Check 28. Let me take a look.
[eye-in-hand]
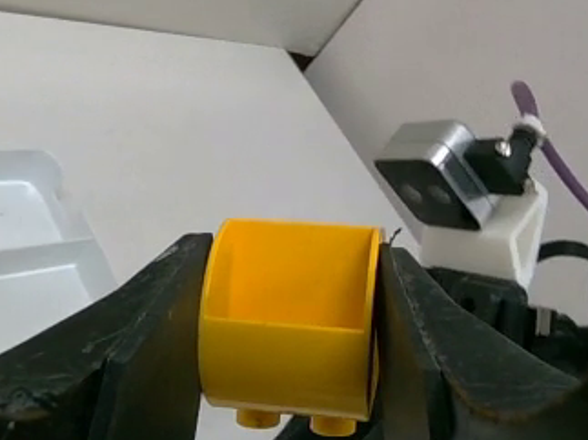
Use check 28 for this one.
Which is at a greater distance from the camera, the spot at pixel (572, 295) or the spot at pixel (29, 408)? spot at pixel (572, 295)
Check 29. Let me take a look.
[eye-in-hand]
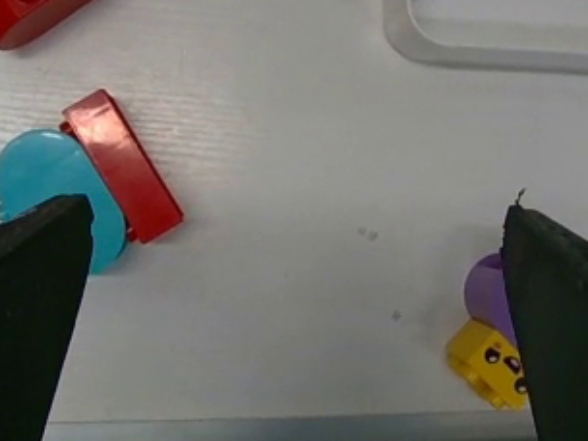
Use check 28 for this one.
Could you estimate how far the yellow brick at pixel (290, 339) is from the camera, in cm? 12.9
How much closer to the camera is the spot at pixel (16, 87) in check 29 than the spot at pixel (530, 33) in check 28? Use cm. 44.1
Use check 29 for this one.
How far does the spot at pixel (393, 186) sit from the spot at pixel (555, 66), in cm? 9.9
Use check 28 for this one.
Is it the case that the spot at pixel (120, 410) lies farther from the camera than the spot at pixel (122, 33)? no
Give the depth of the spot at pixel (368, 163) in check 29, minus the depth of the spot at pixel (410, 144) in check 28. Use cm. 7.6
